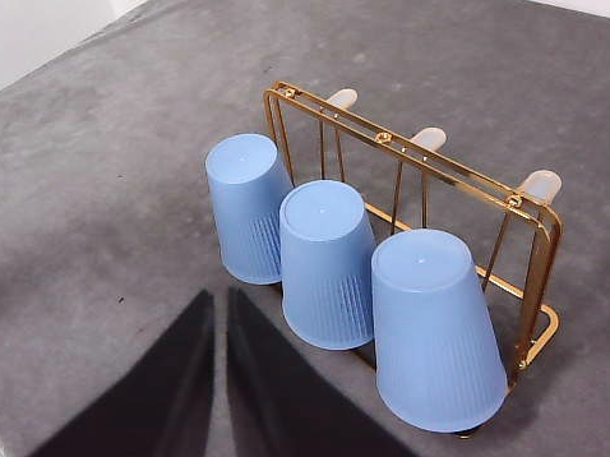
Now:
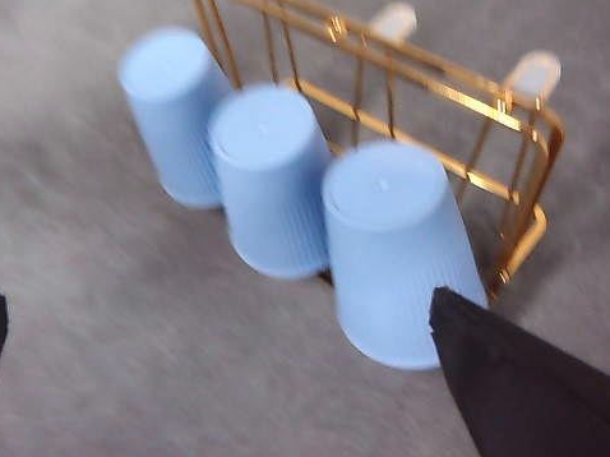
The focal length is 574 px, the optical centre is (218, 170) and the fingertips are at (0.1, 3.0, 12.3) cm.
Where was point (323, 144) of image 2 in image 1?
[370, 231]
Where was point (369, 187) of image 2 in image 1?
[409, 260]
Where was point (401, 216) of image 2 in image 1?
[435, 283]
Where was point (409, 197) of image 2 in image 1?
[442, 269]
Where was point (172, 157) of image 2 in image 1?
[239, 238]
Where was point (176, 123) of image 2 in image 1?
[247, 205]
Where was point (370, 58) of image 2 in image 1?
[409, 159]
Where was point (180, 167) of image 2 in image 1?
[244, 247]
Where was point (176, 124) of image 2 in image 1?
[247, 206]
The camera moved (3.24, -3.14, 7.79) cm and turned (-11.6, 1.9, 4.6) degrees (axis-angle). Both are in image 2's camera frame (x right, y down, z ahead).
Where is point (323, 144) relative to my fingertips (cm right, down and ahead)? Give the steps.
In image 1: (370, 231)
Lens distortion: small
Corrected for the turn = (370, 231) rotated by (11.6, -1.9, -4.6) degrees = (350, 103)
Shift in y = 103 - 144 = -41 px
Pixels from centre = 103 - 170 = -67 px
Depth = (focal length · move down - pixels from centre · move ahead) / shift = (574 · (-3.14) - (-67) · 7.79) / (-41) = (-1802.36 - (-521.93)) / (-41) = -1280.43 / (-41) = 31.2 cm
Right of the camera = (x - centre x) · depth / focal length = (323 - 218) · 31.2 / 574 = 5.7 cm
Down from the camera = (y - centre y) · depth / focal length = (144 - 170) · 31.2 / 574 = -1.4 cm
Offset = (right, down, depth) - fingertips = (5.7, -1.4, 31.2) - (0.1, 3.0, 12.3) = (5.6, -4.4, 18.9) cm
Would closing now pinch that exact spot? no
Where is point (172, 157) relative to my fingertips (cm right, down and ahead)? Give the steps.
In image 1: (239, 238)
Lens distortion: small
Corrected for the turn = (239, 238) rotated by (11.6, -1.9, -4.6) degrees = (221, 120)
Shift in x = 221 - 172 = 49 px
Pixels from centre = 221 - 218 = 3 px
Depth = (focal length · move right - pixels from centre · move ahead) / shift = (574 · 3.24 - 3 · 7.79) / 49 = (1859.76 - 23.37) / 49 = 1836.39 / 49 = 37.5 cm
Right of the camera = (x - centre x) · depth / focal length = (172 - 218) · 37.5 / 574 = -3.0 cm
Down from the camera = (y - centre y) · depth / focal length = (157 - 170) · 37.5 / 574 = -0.8 cm
Offset = (right, down, depth) - fingertips = (-3.0, -0.8, 37.5) - (0.1, 3.0, 12.3) = (-3.1, -3.8, 25.2) cm
Would closing now pinch that exact spot? no
